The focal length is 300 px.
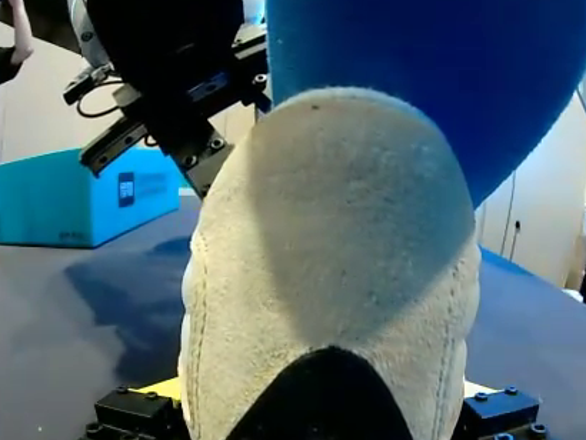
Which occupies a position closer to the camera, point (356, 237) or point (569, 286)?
point (356, 237)

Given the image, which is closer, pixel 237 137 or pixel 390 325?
pixel 390 325

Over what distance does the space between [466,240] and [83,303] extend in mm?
270

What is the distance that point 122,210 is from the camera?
0.433 m

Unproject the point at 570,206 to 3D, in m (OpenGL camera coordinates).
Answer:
(2.400, 0.227, -1.809)

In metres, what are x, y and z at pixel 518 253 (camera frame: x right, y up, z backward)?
(1.857, -0.220, -1.992)

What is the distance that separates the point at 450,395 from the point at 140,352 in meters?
0.170

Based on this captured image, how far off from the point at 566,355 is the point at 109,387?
0.313 metres

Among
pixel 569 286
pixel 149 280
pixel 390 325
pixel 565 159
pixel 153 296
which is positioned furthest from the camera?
pixel 569 286

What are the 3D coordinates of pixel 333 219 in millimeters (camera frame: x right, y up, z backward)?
(9, 0, -65)

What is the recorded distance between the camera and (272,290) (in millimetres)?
64

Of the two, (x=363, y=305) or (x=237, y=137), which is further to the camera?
(x=237, y=137)

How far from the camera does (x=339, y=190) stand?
0.214 feet

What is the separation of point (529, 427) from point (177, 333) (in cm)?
19.8

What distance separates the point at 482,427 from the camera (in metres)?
0.056

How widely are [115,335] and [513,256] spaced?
8.787 ft

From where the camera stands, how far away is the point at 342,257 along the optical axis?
63 mm

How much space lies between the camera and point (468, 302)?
65mm

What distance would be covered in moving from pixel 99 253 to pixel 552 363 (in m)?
0.492

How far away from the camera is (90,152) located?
12.0 cm

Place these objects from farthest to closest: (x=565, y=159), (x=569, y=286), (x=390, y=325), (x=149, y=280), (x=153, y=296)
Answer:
(x=569, y=286) > (x=565, y=159) > (x=149, y=280) > (x=153, y=296) > (x=390, y=325)

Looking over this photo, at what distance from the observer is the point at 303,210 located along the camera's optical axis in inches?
2.62

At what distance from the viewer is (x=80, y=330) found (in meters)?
0.167
